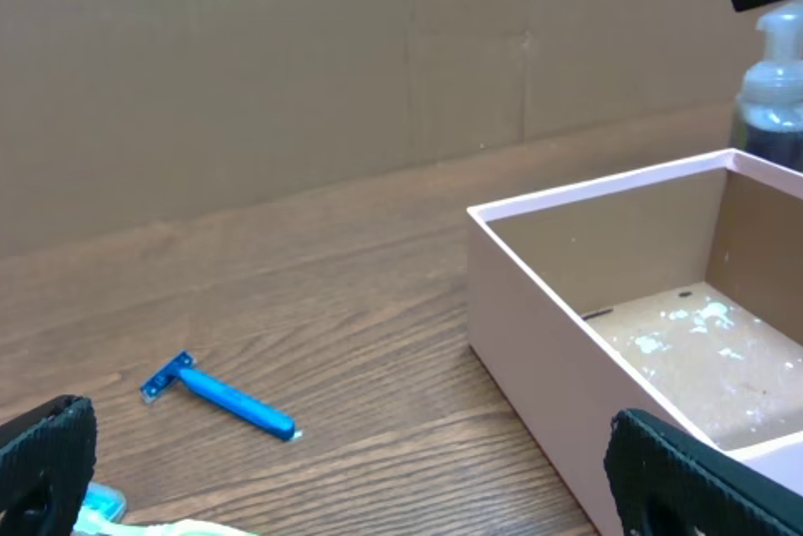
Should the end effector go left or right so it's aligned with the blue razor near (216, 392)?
left

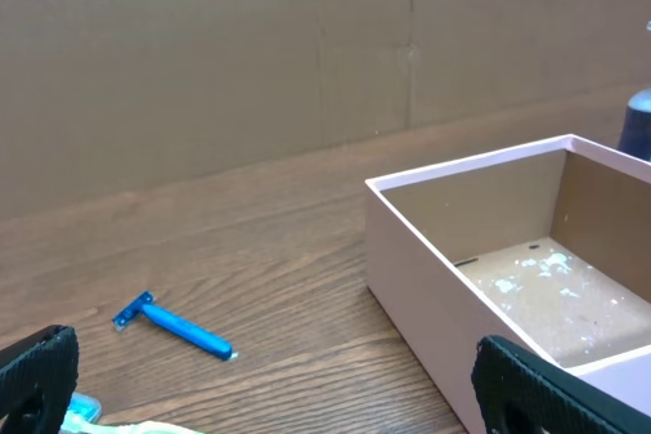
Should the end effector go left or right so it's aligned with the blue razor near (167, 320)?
left

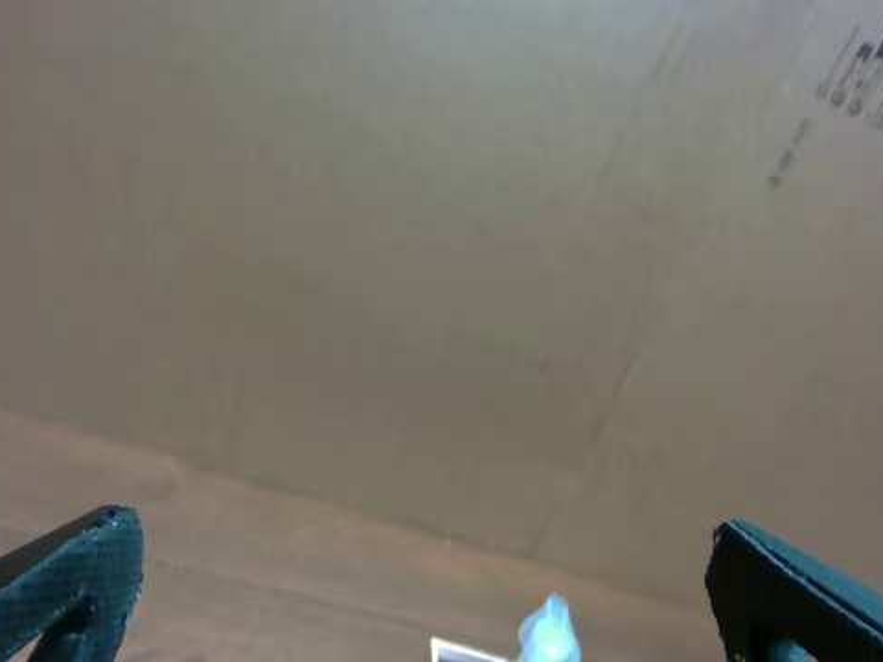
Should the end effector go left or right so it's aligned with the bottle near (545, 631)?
right

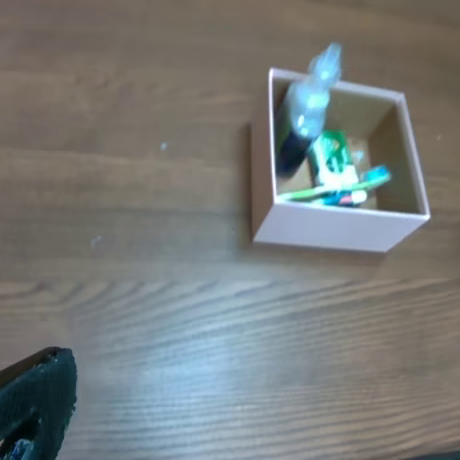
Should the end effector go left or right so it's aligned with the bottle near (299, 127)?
right

